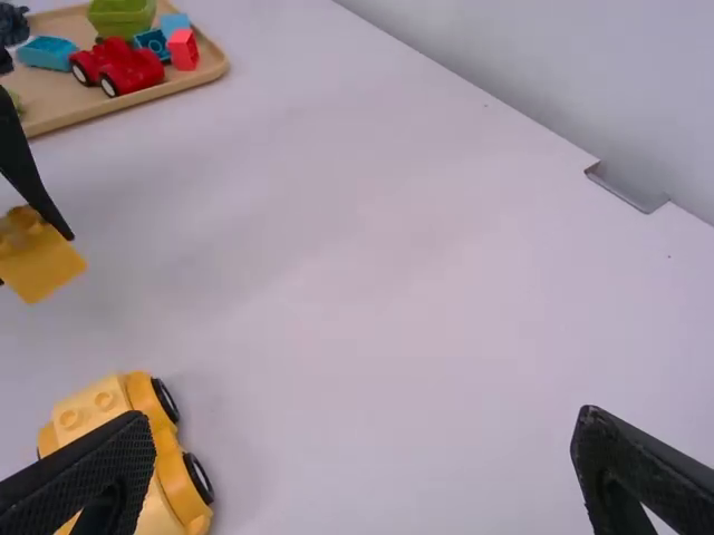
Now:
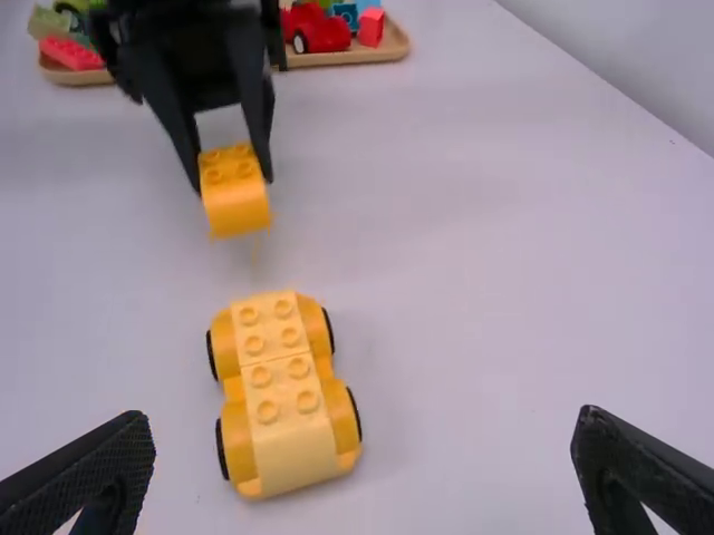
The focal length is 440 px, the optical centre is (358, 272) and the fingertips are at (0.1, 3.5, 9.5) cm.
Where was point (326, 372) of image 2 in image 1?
[165, 445]
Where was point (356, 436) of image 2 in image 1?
[201, 502]
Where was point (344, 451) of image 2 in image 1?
[189, 520]
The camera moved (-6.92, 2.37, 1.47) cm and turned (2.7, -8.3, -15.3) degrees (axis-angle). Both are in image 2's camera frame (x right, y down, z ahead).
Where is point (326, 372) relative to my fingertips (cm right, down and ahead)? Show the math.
In image 1: (165, 445)
Lens distortion: small
With the camera's turn undone = (165, 445) rotated by (-2.7, 8.3, 15.3) degrees = (195, 411)
Parallax in x = 195 − 326 = -131 px
Pixels from centre = 195 − 358 = -163 px
Depth = (focal length × move right − pixels from centre × move ahead) / parallax = (440 × (-6.92) − (-163) × 1.47) / (-131) = (-3044.8 − (-239.61)) / (-131) = -2805.19 / (-131) = 21.4 cm
Right of the camera = (x − centre x) × depth / focal length = (326 − 358) × 21.4 / 440 = -1.6 cm
Down from the camera = (y − centre y) × depth / focal length = (372 − 272) × 21.4 / 440 = 4.9 cm
Offset = (right, down, depth) − fingertips = (-1.6, 4.9, 21.4) − (0.1, 3.5, 9.5) = (-1.7, 1.4, 11.9) cm
Is that point where the fingertips would close? no
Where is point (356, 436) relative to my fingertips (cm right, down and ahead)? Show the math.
In image 1: (201, 502)
Lens distortion: small
With the camera's turn undone = (201, 502) rotated by (-2.7, 8.3, 15.3) degrees = (211, 476)
Parallax in x = 211 − 356 = -145 px
Pixels from centre = 211 − 358 = -147 px
Depth = (focal length × move right − pixels from centre × move ahead) / parallax = (440 × (-6.92) − (-147) × 1.47) / (-145) = (-3044.8 − (-216.09)) / (-145) = -2828.71 / (-145) = 19.5 cm
Right of the camera = (x − centre x) × depth / focal length = (356 − 358) × 19.5 / 440 = -0.1 cm
Down from the camera = (y − centre y) × depth / focal length = (436 − 272) × 19.5 / 440 = 7.3 cm
Offset = (right, down, depth) − fingertips = (-0.1, 7.3, 19.5) − (0.1, 3.5, 9.5) = (-0.2, 3.8, 10.0) cm
Is that point where the fingertips would close? no
